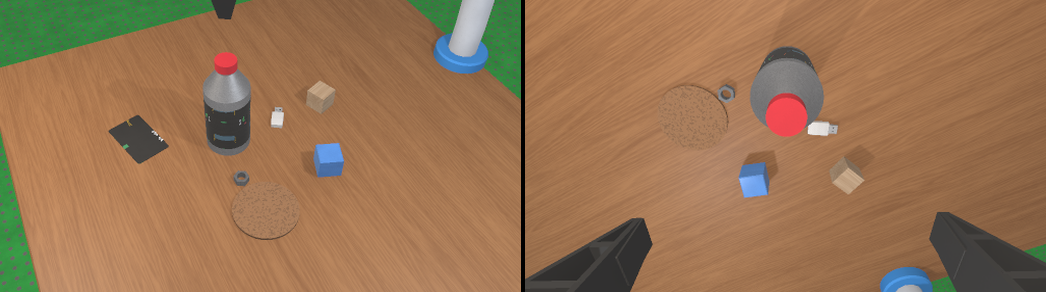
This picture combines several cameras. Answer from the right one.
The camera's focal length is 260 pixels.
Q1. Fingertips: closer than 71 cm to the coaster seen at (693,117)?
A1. Yes

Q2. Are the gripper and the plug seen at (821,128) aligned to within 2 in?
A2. No

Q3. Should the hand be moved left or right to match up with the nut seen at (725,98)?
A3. I'm going with left.

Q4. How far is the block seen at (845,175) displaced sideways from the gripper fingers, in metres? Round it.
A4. 0.08 m right, more or less.

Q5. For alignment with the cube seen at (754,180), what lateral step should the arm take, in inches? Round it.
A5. From here, 2 in left.

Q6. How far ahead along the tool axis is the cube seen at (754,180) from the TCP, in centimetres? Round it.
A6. 22 cm in the pointing direction.

